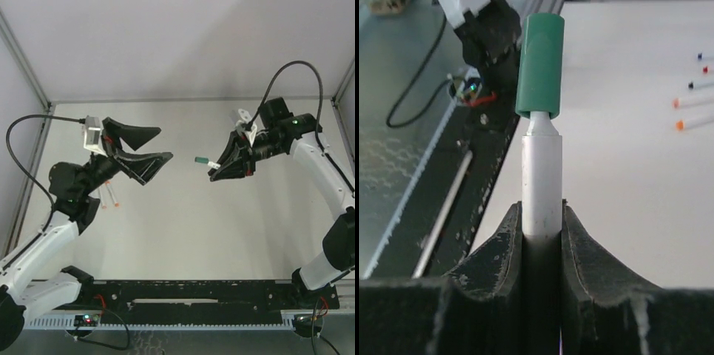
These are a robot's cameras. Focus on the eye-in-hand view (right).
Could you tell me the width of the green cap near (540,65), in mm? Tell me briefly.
Maybe 12 mm.
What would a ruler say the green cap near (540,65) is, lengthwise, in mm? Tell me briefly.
It comes to about 28 mm.
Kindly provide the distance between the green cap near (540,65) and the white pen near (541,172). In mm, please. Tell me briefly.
Roughly 31 mm in a straight line.
